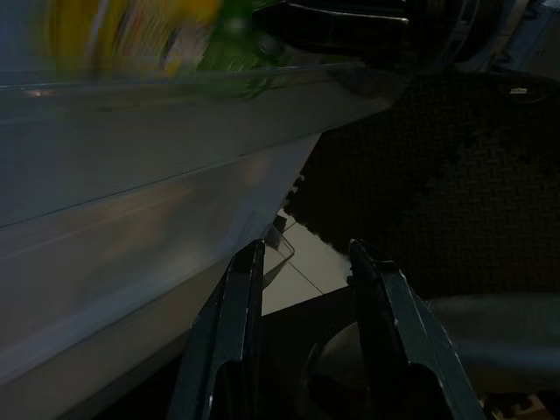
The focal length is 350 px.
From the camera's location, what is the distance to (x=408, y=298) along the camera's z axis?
82mm

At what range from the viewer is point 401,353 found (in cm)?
7.1

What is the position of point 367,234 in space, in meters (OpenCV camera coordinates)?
(0.237, 0.066, 0.955)

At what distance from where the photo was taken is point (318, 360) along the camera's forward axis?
1.594 ft

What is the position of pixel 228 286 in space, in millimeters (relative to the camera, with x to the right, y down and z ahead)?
(-13, 19, 87)

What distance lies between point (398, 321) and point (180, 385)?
0.047 meters

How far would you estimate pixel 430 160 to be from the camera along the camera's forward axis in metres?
0.837

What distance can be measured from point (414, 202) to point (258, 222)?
0.472 meters

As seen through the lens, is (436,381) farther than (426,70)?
No

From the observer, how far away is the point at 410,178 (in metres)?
0.863

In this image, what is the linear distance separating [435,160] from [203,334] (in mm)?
862

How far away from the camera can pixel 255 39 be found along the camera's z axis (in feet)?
0.619

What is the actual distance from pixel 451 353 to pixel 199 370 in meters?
0.051

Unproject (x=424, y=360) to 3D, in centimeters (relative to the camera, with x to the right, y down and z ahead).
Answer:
(2.8, 2.9, 6.8)

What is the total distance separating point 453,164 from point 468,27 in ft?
2.245

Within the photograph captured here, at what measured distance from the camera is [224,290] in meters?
0.087

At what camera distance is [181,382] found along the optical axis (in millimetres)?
66

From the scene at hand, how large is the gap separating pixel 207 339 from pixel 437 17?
0.211 meters

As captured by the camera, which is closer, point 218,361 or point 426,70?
point 218,361

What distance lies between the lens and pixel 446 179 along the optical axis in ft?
2.730
